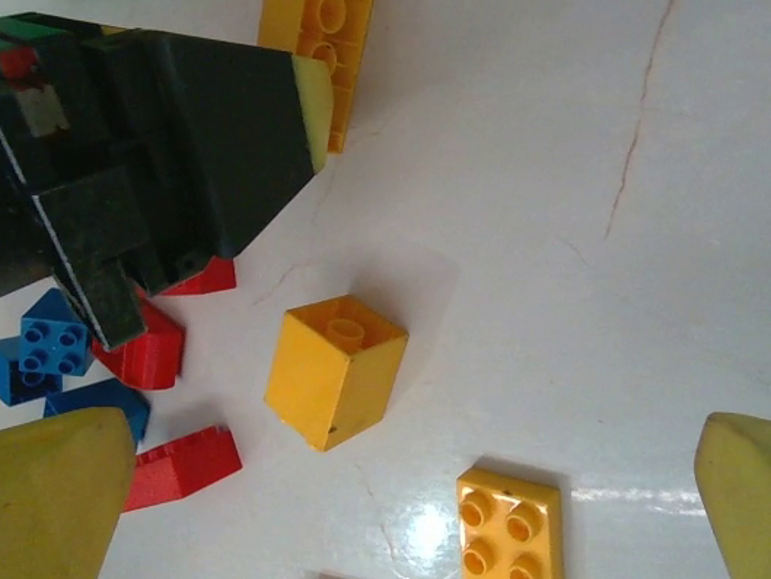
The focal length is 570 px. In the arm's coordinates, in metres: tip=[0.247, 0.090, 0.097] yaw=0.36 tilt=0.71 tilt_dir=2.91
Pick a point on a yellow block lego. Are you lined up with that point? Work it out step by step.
Yellow block lego: at (340, 350)
Spot straight below the gripper: (590, 329)
Gap right in the picture ≈ -0.068 m
Gap up in the picture ≈ -0.012 m
Picture right, in the arm's axes = (cos(yaw), sin(yaw)) = (cos(0.36), sin(0.36)) = (0.936, 0.352)
Picture up, in the arm's axes = (-sin(yaw), cos(yaw)) = (-0.352, 0.936)
Move = gap right × picture right + gap up × picture up = -0.068 × (0.936, 0.352) + (-0.012) × (-0.352, 0.936) = (-0.059, -0.035) m
New position = tip + move = (0.247, 0.090) + (-0.059, -0.035) = (0.188, 0.055) m
Distance to move = √((-0.059)² + (-0.035)²) = 0.069 m
Lined up (within 0.02 m)? 0.069 ≥ 0.02, so no
